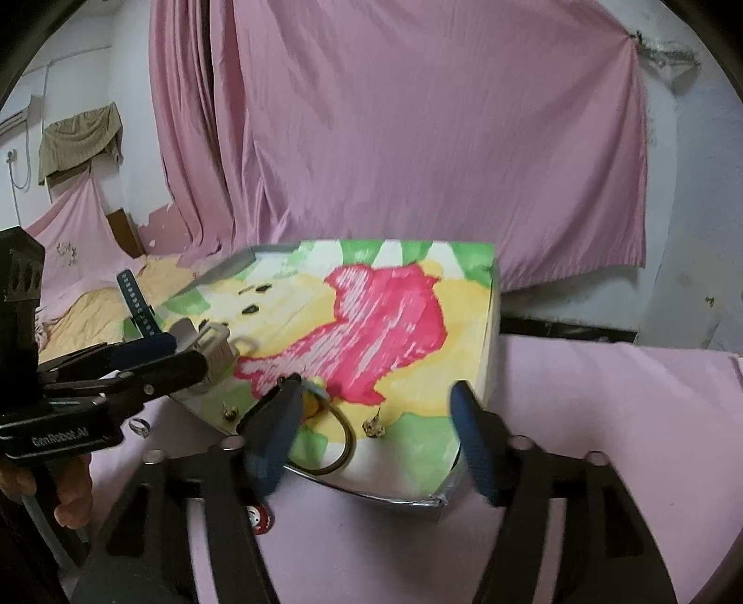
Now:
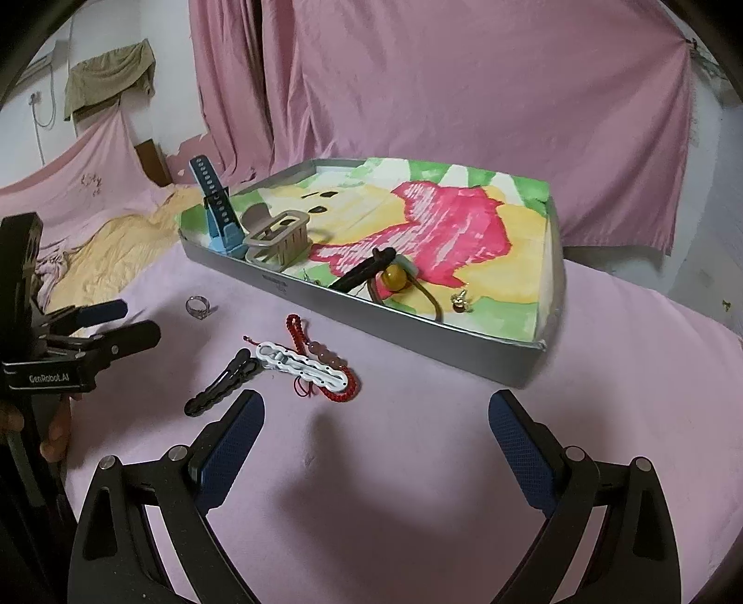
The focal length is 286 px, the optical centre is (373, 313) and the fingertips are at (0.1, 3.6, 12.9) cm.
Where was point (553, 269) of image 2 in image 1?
[489, 362]
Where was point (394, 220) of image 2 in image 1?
[321, 320]
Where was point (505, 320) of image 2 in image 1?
[425, 445]
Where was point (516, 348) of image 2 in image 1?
[411, 507]
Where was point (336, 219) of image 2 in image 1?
[264, 324]
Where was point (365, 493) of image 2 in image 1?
out of view
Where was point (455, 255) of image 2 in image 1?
[381, 359]
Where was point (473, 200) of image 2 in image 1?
[408, 280]
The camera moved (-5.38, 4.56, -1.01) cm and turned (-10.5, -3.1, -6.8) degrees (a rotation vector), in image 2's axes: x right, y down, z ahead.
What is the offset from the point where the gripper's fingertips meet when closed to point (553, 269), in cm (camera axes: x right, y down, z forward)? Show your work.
Match in image 1: (489, 362)
Lens distortion: too large to triangulate
Estimated depth ≈ 17.6 cm
Right of the camera ≈ 13.0 cm
Down from the camera ≈ -3.2 cm
From the fingertips = (right, down, depth) - fingertips = (13.0, -3.2, 17.6) - (0.1, 3.6, 12.9) = (12.9, -6.8, 4.7) cm
Between the fingers? no
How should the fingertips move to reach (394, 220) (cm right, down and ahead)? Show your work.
Match in image 1: (321, 320)
Lens distortion: small
Corrected for the turn = (321, 320) rotated by (10.5, 3.1, 6.8) degrees = (339, 262)
Shift in x = 339 - 394 = -55 px
Pixels from centre = 339 - 373 = -34 px
Depth = (focal length × move right - pixels from centre × move ahead) / shift = (286 × (-5.38) - (-34) × (-1.01)) / (-55) = (-1538.68 - 34.34) / (-55) = -1573.02 / (-55) = 28.6 cm
Right of the camera ≈ 2.1 cm
Down from the camera ≈ -9.6 cm
From the fingertips = (right, down, depth) - fingertips = (2.1, -9.6, 28.6) - (0.1, 3.6, 12.9) = (2.0, -13.2, 15.7) cm
Between the fingers? no
